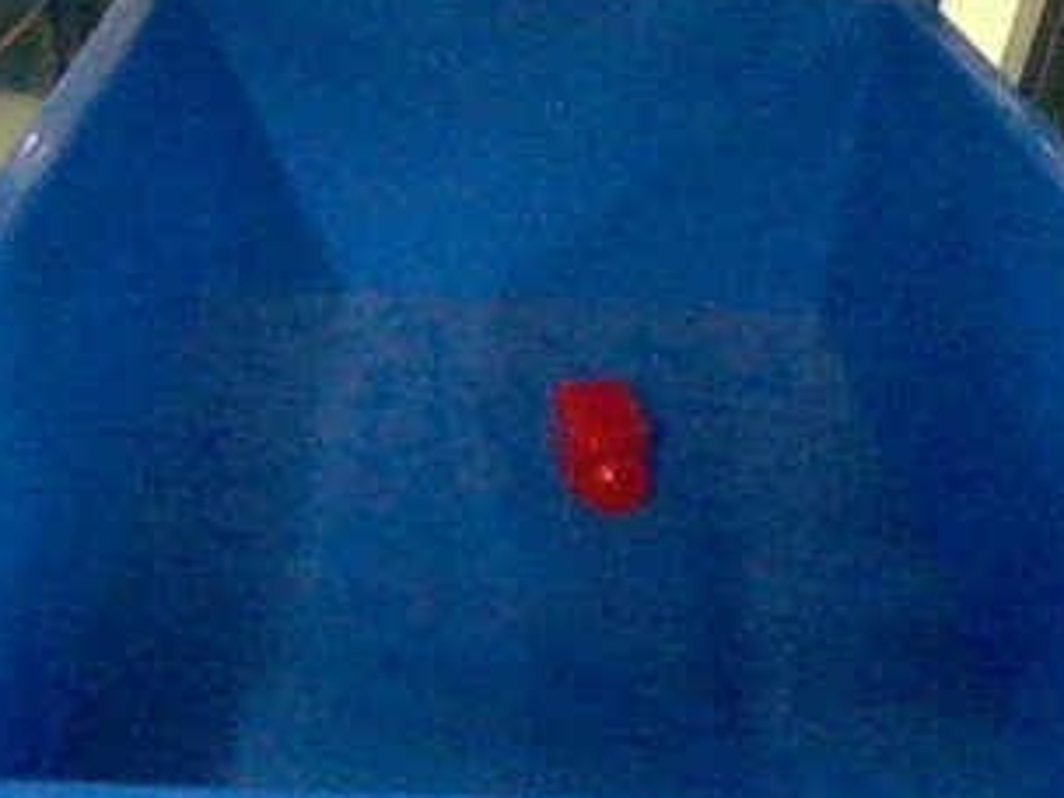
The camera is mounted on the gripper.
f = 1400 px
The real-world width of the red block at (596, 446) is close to 3.8 cm.
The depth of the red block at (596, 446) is 55.7 cm.
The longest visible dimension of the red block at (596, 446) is 5.7 cm.
